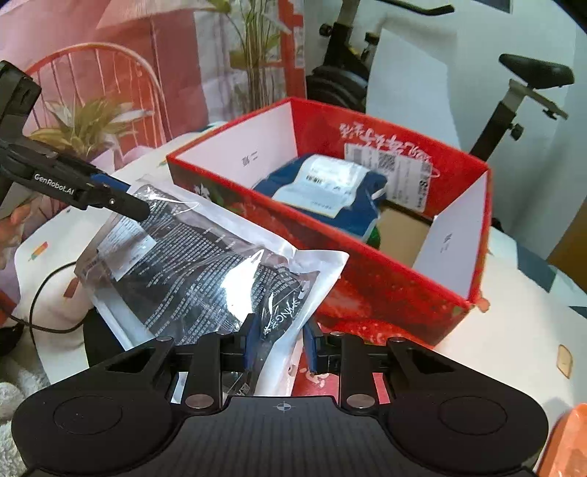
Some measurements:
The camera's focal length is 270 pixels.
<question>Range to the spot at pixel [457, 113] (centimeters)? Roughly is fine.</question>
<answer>Roughly 78 cm from the viewpoint.</answer>
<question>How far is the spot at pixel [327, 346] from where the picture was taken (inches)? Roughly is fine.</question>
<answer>Roughly 4 in.</answer>
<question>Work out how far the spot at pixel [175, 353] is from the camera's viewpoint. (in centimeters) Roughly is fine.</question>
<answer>The spot at pixel [175, 353] sits about 9 cm away.</answer>
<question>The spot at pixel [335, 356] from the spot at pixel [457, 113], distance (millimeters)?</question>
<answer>They're about 1103 mm apart.</answer>
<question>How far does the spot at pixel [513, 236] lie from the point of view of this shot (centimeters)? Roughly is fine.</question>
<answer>Close to 81 cm.</answer>
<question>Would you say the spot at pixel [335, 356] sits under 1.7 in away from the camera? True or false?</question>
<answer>false</answer>
